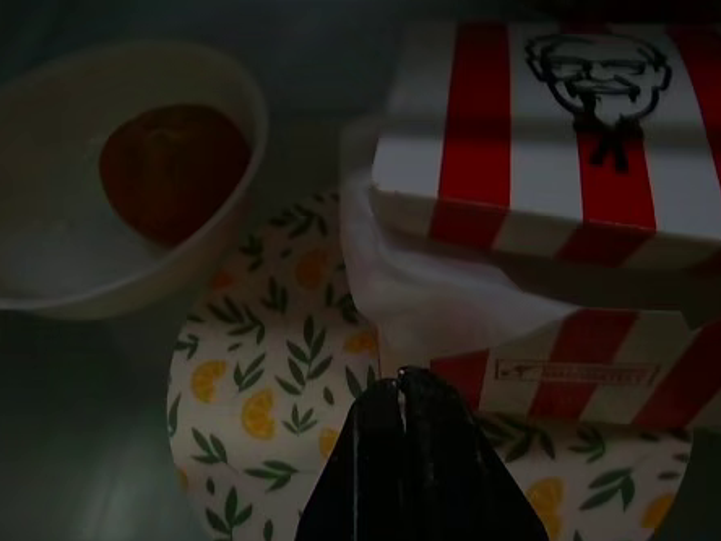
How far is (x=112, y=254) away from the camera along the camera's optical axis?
0.752ft

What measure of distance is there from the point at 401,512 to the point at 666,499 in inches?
4.35

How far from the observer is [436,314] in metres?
0.132

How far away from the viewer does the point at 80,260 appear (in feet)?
0.747

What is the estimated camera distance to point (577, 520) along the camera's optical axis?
157mm

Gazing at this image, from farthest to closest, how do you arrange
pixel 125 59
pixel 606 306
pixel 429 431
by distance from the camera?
pixel 125 59 > pixel 606 306 > pixel 429 431

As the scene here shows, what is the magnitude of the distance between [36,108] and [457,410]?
23.3 centimetres

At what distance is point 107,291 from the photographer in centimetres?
18.4

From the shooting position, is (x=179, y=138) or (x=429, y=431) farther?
(x=179, y=138)

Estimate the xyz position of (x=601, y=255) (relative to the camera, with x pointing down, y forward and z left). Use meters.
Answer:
(-0.003, 0.124, -0.046)

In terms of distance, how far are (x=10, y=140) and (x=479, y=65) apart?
18.9 centimetres

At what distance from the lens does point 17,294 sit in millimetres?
217

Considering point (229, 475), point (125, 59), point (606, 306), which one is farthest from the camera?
point (125, 59)

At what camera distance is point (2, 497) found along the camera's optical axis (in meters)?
0.205

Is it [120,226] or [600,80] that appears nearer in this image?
[600,80]

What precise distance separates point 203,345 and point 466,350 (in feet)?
0.335

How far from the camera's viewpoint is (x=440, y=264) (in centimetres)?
12.7

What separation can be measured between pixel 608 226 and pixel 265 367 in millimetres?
117

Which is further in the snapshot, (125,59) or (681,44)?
(125,59)

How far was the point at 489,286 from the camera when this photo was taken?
126 mm

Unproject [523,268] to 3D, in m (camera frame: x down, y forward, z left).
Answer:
(0.000, 0.128, -0.032)

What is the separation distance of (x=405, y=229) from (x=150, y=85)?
175 mm

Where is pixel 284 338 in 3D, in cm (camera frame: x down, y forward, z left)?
(2.2, 20.5, 2.4)
